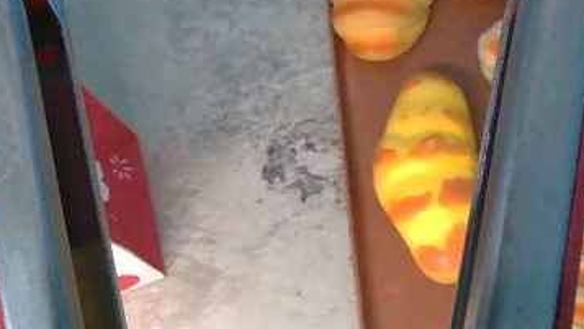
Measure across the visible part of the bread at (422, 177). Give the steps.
True size ≈ 10.9 cm
Edge pixels: (410, 255), (440, 74)
Size in pixels = √((440 − 410)² + (255 − 74)²) = 183 px
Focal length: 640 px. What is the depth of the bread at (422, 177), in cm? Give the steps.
Depth = focal length × true size ÷ size in pixels = 640 × 10.9 ÷ 183 = 38.1 cm
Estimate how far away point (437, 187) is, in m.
0.34
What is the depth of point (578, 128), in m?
0.06
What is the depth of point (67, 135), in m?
0.08
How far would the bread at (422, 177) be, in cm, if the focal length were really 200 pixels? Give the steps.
Depth = focal length × true size ÷ size in pixels = 200 × 10.9 ÷ 183 = 11.9 cm
